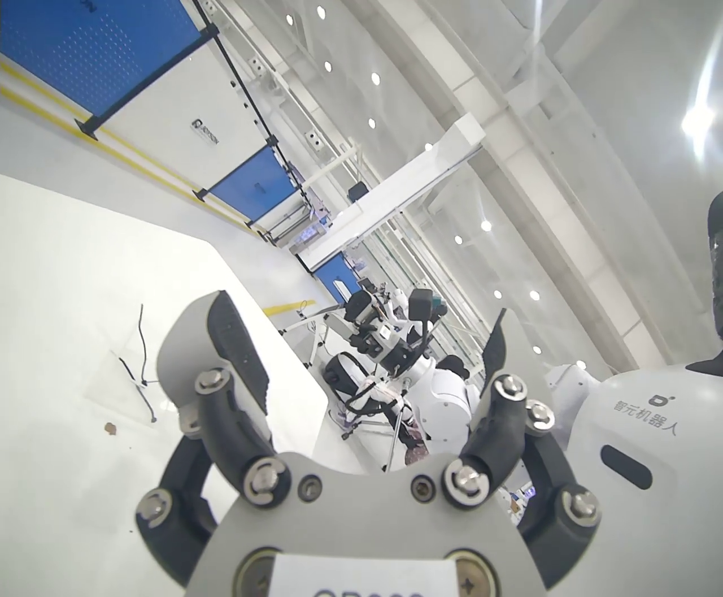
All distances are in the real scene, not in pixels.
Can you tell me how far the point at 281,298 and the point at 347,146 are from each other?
12.670 ft

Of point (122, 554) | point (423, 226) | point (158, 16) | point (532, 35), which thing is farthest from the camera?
point (423, 226)

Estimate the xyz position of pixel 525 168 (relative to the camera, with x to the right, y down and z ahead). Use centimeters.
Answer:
(202.2, -168.2, 340.3)

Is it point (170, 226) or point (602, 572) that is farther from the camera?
point (170, 226)

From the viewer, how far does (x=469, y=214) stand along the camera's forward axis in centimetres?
500.1

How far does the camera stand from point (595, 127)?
253.5 cm

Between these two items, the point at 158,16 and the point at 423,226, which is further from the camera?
the point at 423,226

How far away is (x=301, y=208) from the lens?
5007 millimetres

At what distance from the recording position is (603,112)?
2392 mm

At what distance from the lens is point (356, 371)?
9.492 feet

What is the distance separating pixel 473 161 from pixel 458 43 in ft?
4.911

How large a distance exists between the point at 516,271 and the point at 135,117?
544.3 cm

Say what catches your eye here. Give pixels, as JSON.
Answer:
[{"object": "zip ties", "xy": [144, 348]}]

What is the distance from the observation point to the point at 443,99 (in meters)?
3.840

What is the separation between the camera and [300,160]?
5.274m

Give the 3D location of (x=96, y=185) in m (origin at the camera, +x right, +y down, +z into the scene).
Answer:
(-1.684, -0.703, 1.563)

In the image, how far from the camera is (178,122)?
7.249 ft

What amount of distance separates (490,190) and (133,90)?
170.61 inches
